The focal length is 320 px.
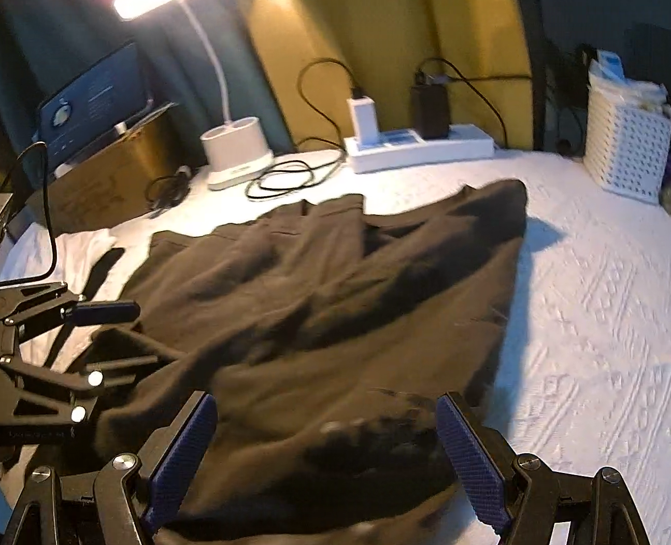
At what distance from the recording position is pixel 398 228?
0.26m

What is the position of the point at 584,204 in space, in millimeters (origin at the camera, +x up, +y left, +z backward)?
(82, -263, -258)

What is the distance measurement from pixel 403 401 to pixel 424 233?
12.5 centimetres

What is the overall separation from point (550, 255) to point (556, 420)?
14.0 cm

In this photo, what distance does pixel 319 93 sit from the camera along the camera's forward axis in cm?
38.5

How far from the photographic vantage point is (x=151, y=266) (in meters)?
0.30

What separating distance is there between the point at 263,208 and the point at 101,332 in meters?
0.23

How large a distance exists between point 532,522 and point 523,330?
15.6 cm

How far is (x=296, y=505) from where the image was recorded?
0.11 metres

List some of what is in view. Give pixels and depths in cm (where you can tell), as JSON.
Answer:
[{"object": "white perforated basket", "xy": [627, 128]}, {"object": "coiled black cable", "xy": [293, 177]}, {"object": "power strip", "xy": [423, 146], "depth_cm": 35.5}, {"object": "garment", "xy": [329, 293], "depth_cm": 18.9}]

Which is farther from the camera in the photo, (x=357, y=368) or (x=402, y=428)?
(x=357, y=368)

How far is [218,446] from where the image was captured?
0.13 m

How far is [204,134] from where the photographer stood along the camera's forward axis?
438 millimetres

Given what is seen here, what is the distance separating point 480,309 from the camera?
0.19m

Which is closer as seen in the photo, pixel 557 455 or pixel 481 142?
pixel 557 455

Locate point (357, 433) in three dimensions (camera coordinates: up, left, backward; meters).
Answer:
(-0.068, -0.010, -0.123)

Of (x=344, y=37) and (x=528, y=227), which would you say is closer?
(x=528, y=227)

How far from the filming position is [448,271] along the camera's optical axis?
0.677 ft
